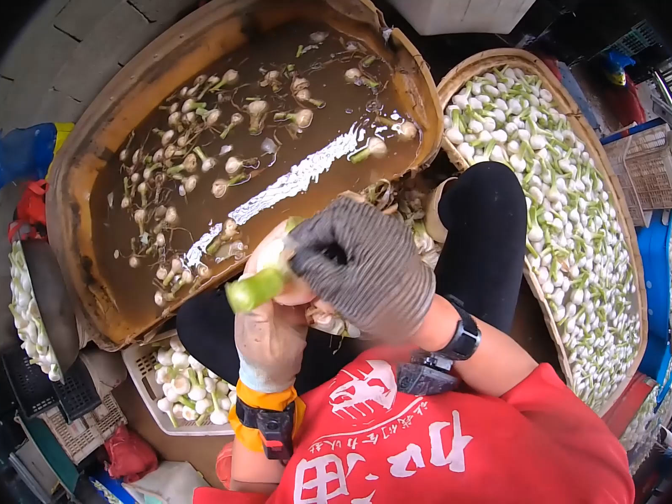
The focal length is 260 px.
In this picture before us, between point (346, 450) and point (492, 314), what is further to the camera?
point (492, 314)

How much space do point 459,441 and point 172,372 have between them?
78.3 cm

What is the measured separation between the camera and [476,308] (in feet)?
1.100

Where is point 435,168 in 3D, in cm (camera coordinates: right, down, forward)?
(35.5, -30.5, 85.1)

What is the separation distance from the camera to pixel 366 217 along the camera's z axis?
179 mm

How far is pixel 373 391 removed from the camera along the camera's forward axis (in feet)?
0.873

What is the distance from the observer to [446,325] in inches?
7.96

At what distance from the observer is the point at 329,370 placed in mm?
404

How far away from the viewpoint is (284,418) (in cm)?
21.5

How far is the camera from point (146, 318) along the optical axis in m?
0.618

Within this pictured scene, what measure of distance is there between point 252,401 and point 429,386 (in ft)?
0.603

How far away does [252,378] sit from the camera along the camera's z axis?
0.227 meters

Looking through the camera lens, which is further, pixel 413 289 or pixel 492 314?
pixel 492 314

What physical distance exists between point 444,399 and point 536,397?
0.106 meters

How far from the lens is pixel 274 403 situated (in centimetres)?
24.0

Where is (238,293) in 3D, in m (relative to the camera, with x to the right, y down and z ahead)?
(-0.062, 0.026, 0.155)

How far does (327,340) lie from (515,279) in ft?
1.120

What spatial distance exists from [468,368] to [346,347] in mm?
252

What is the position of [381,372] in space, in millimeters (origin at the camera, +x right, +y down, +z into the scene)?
(56, 147, 290)

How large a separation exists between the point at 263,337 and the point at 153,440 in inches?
59.90
